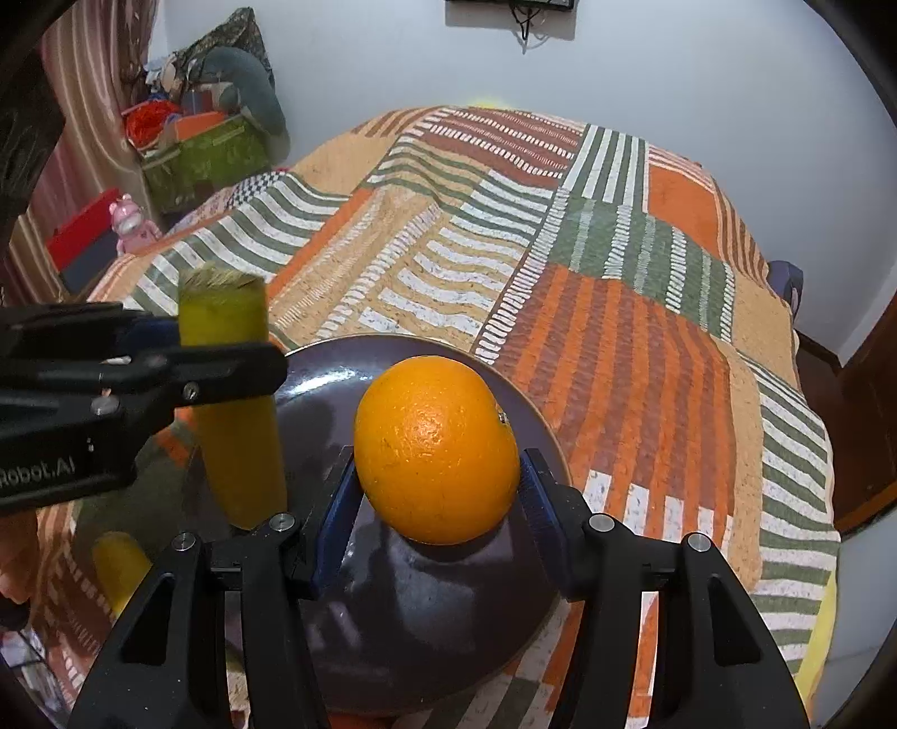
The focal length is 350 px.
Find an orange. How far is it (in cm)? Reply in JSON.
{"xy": [437, 449], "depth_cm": 8.9}
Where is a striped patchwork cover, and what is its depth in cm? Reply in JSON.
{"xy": [561, 268], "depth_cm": 27.2}
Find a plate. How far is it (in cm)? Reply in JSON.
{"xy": [448, 616], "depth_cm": 11.8}
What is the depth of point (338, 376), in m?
0.189
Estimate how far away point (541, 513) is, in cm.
8.3
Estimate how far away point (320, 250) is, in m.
0.278
